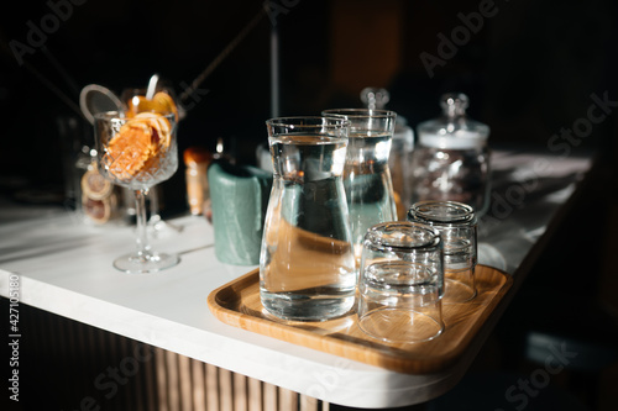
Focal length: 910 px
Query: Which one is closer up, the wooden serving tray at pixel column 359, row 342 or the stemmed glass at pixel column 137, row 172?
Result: The wooden serving tray.
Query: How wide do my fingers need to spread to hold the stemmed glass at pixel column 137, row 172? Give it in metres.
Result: Approximately 0.087 metres.
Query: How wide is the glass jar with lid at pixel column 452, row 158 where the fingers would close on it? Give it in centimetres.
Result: Approximately 11.7 centimetres.
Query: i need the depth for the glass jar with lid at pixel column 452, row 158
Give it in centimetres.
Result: Approximately 136.7 centimetres.
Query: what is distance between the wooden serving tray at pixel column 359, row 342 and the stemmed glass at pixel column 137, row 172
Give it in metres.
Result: Approximately 0.361 metres.
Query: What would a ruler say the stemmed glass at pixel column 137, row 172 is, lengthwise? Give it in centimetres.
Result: Approximately 18.2 centimetres.
